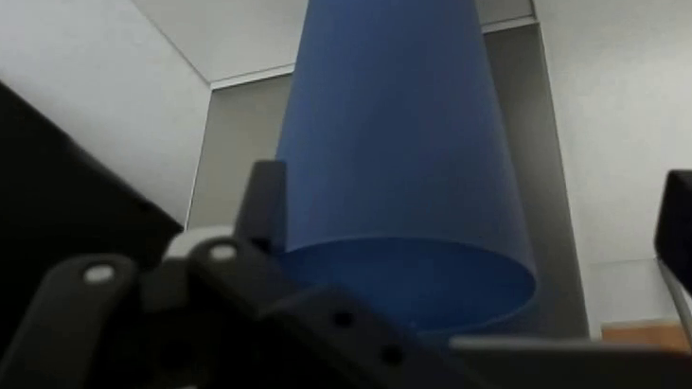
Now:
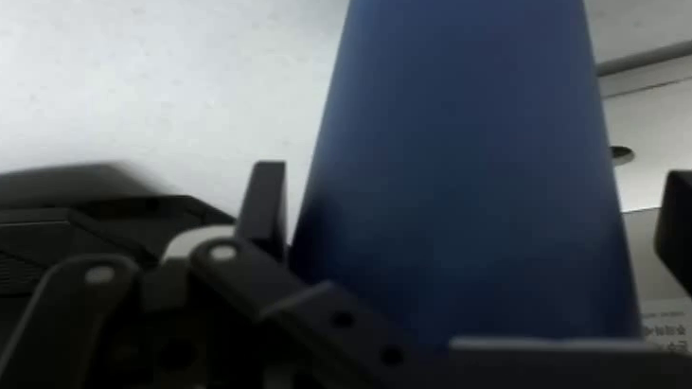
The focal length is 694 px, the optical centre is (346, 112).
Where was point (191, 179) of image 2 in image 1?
out of view
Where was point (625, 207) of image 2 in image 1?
hidden
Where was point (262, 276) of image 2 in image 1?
on the gripper
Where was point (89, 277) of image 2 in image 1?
on the gripper
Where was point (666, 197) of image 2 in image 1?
on the gripper
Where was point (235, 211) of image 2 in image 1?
out of view
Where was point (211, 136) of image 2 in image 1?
out of view
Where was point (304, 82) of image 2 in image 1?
out of view
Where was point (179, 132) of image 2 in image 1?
out of view
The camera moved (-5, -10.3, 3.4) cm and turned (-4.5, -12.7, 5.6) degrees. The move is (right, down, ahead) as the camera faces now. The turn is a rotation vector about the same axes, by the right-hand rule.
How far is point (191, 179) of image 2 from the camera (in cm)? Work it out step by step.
In image 1: out of view, so can't triangulate
Depth by eye ≈ 37.2 cm
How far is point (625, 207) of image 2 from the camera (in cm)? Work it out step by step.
In image 1: hidden, so can't triangulate
Depth by eye ≈ 31.0 cm
